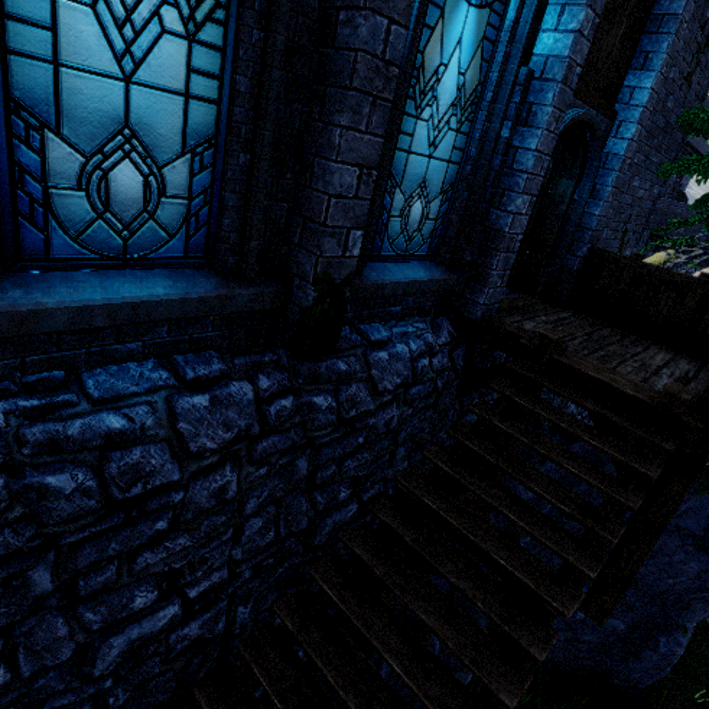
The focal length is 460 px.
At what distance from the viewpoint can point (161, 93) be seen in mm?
2851

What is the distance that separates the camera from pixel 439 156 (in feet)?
16.0

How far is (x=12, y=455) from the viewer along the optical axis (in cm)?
282

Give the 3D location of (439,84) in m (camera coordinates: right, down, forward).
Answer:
(0.84, -2.64, 4.40)

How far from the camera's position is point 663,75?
6.82 m

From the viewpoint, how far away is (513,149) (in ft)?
17.7

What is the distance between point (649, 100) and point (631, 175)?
2.43m

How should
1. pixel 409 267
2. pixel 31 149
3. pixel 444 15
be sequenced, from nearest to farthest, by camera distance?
pixel 31 149
pixel 444 15
pixel 409 267

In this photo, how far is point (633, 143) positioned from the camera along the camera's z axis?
7.18 meters

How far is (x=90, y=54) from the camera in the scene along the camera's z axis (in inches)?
99.9

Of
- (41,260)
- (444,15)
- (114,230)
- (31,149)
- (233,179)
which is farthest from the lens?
(444,15)

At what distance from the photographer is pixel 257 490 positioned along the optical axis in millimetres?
4078

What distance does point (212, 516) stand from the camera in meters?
3.80

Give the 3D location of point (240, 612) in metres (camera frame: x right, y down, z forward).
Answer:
(-1.05, 2.40, 4.43)

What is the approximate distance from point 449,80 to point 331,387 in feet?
10.7

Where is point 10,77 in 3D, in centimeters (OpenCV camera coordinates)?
(-173, -141, 237)

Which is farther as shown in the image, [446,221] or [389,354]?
[446,221]

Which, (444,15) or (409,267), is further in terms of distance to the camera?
(409,267)

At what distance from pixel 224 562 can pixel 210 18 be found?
13.4ft

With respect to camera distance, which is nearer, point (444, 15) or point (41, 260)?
point (41, 260)

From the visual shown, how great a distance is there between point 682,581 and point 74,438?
31.4 feet

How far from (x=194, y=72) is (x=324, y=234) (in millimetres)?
1343

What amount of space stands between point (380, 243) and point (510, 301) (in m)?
3.26
